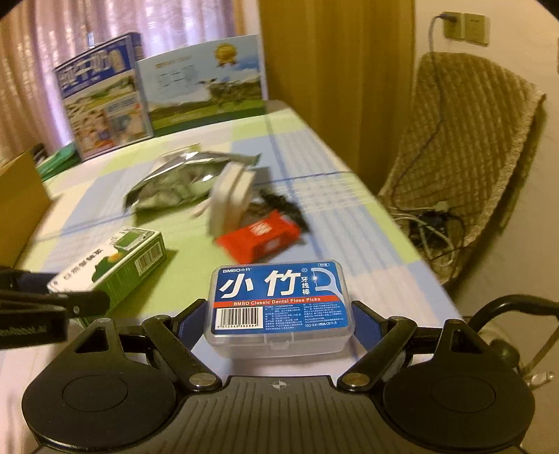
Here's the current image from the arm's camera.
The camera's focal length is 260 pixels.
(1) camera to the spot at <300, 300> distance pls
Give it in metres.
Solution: 0.124 m
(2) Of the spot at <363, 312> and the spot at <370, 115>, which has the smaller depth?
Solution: the spot at <363, 312>
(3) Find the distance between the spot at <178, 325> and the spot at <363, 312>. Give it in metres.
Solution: 0.082 m
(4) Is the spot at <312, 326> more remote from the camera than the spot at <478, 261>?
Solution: no
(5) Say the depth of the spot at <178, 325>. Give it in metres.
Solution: 0.096 m
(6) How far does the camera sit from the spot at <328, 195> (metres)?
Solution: 0.308 m
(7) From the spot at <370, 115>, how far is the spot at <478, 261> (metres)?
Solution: 0.584 m
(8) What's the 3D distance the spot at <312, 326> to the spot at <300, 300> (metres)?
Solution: 0.015 m
